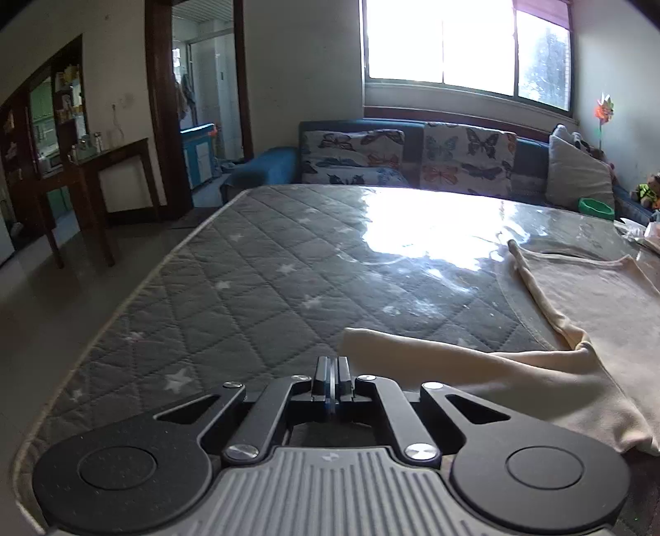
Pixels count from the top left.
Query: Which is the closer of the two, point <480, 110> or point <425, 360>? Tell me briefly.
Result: Pretty sure it's point <425, 360>.
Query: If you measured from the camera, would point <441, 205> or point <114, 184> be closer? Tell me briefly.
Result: The nearer one is point <441, 205>.
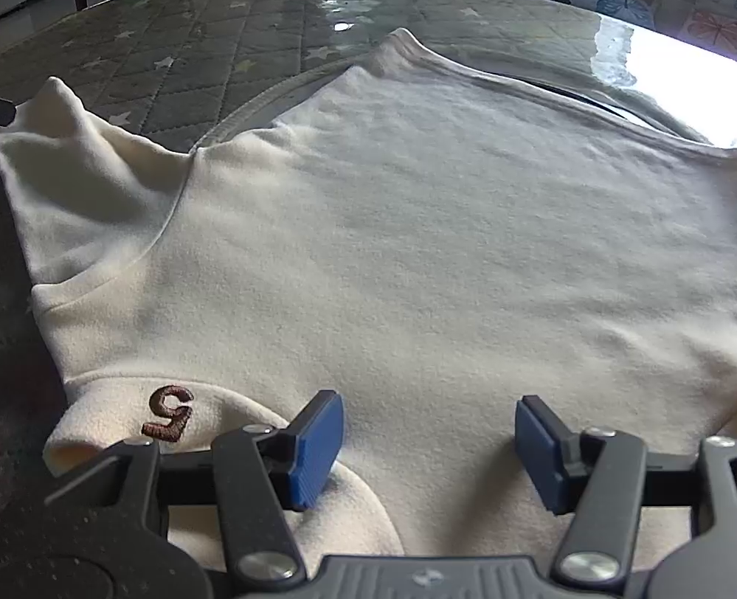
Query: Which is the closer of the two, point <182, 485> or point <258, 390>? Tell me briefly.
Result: Pretty sure it's point <182, 485>.
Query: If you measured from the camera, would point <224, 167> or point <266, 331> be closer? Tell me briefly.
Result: The nearer one is point <266, 331>.
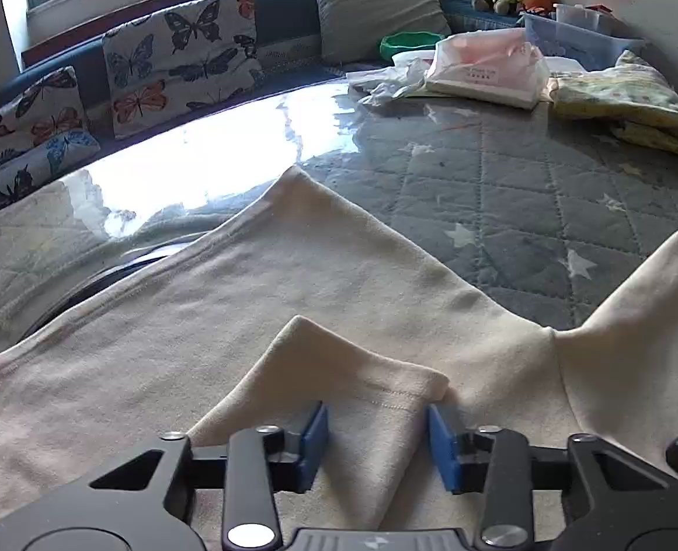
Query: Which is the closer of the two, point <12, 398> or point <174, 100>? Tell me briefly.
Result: Pretty sure it's point <12, 398>.
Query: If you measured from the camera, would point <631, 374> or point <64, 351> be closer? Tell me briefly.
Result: The nearer one is point <631, 374>.
